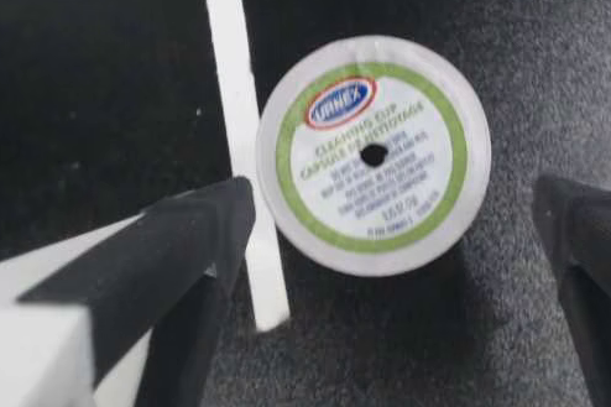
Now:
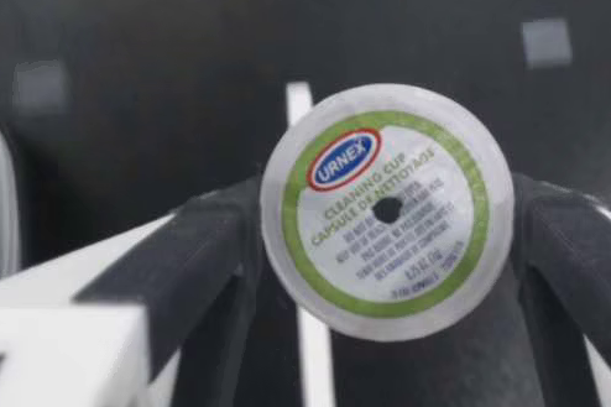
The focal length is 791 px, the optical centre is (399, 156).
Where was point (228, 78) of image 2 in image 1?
out of view
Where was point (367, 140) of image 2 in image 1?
moved
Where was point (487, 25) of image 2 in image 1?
out of view
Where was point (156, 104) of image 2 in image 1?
out of view
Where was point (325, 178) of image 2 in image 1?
moved
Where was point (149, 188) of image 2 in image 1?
out of view
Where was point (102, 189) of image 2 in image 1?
out of view
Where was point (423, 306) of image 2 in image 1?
moved
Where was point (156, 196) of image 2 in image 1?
out of view
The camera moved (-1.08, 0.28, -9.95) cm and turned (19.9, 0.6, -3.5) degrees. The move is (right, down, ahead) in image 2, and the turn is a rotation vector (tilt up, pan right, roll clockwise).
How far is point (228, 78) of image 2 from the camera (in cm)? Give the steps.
In image 1: out of view, so can't triangulate
Estimated depth ≈ 32.4 cm
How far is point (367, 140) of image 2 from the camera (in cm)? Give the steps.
In image 1: it moved, so can't triangulate
Estimated depth ≈ 12.3 cm
